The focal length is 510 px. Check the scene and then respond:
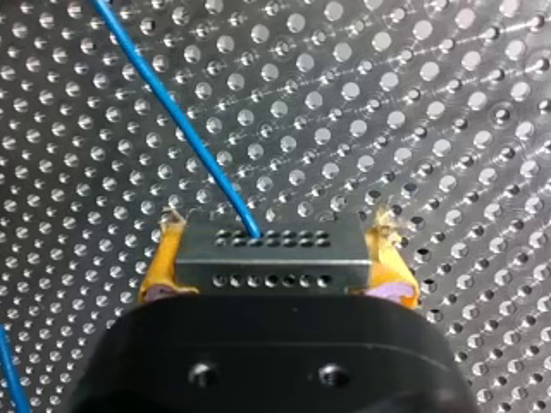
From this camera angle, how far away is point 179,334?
0.08 m

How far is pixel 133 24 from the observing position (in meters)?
0.29

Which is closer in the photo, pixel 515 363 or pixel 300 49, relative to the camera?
pixel 300 49

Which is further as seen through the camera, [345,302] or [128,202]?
[128,202]

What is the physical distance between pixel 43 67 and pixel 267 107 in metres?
0.14

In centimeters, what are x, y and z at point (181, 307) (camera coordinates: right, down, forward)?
(-1.5, 1.7, 8.5)

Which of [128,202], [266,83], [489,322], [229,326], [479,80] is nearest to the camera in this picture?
[229,326]

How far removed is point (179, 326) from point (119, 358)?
1.0cm

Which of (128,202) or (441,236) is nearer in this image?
(441,236)

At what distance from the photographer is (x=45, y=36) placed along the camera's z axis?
0.991 ft

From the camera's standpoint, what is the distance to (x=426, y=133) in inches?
10.77

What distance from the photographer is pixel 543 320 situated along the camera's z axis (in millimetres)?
296

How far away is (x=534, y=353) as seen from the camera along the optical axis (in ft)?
1.00

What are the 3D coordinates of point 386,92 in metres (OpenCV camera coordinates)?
(0.058, -0.060, 0.270)

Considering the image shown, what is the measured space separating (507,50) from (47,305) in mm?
340

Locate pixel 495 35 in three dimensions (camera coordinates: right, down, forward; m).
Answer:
(0.105, -0.082, 0.250)

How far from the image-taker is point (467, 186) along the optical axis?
0.28m

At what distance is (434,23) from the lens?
254 millimetres

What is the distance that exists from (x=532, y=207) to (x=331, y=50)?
13.5 centimetres

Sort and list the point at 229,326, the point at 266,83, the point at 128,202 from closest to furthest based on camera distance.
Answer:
the point at 229,326 < the point at 266,83 < the point at 128,202

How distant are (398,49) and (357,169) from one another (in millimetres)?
66

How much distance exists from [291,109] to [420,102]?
6.8cm

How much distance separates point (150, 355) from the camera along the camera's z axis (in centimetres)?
7.5
